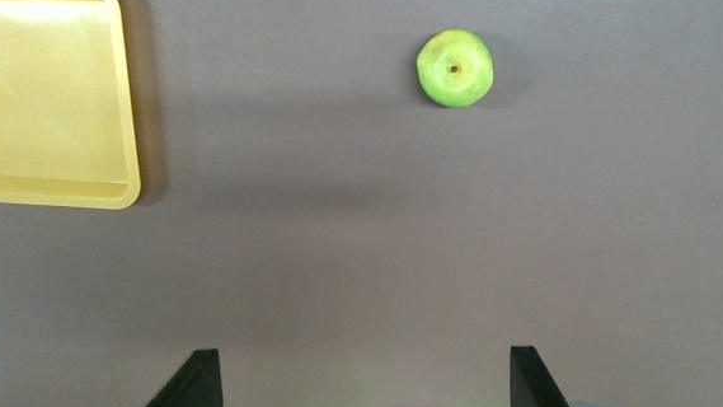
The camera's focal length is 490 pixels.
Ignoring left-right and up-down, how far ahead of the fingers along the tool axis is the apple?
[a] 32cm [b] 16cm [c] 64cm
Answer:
[a] 32cm
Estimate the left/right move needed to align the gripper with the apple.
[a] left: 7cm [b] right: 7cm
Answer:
[b] right: 7cm
